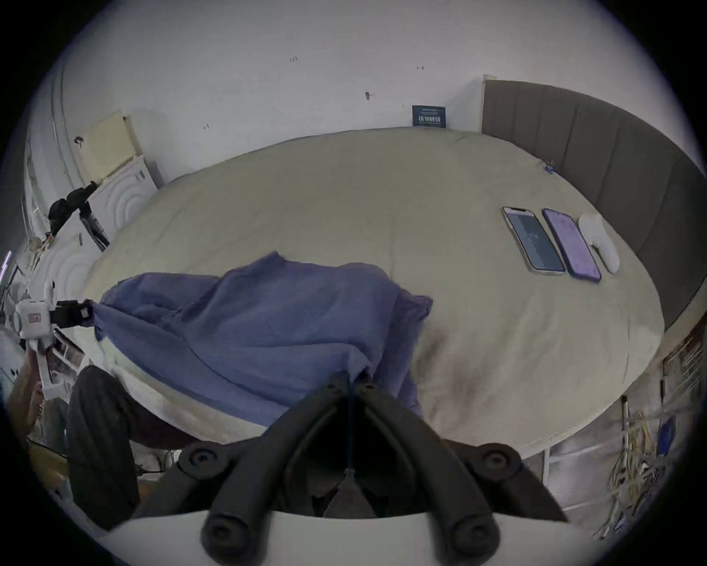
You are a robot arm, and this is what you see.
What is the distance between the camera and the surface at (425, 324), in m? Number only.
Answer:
0.190
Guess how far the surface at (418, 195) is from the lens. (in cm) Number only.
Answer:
33.2
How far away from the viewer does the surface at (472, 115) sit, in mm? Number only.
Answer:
730
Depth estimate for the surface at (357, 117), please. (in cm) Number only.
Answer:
84.3
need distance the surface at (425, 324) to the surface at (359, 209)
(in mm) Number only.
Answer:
214
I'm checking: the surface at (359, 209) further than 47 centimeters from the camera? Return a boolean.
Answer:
false
